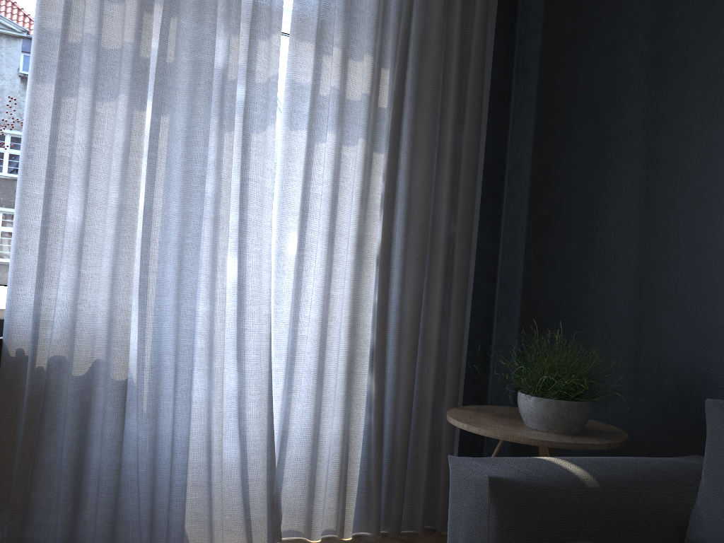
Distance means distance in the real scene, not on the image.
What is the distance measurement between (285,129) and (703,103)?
148 cm

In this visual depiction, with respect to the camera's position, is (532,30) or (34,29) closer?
(34,29)

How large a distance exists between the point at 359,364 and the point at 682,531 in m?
1.29

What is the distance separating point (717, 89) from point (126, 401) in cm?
224

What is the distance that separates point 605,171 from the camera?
2.45m

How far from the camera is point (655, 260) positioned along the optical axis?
86.3 inches

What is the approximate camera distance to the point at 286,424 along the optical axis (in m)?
2.43

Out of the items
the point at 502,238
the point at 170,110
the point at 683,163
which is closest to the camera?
the point at 683,163

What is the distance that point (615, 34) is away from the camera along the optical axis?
2469mm

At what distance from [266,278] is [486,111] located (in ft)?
4.19

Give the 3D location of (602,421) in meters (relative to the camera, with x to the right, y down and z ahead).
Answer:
(0.90, 0.52, 2.35)

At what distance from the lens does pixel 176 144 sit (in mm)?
2310

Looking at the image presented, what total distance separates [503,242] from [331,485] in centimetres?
139

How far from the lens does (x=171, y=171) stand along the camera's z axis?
2.29 m

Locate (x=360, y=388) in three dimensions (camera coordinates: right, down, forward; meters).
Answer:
(0.00, 0.44, 2.55)

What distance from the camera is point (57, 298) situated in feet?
7.10

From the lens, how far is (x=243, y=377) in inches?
91.9

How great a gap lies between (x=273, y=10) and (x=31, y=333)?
1.49 meters

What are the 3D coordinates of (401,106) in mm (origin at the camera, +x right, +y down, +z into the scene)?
(166, -730, 2612)

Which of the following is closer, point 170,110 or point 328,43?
point 170,110

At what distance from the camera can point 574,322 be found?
2.54 metres

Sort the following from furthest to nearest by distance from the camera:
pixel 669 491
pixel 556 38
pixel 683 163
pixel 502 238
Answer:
pixel 502 238 → pixel 556 38 → pixel 683 163 → pixel 669 491

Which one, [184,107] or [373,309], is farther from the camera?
[373,309]
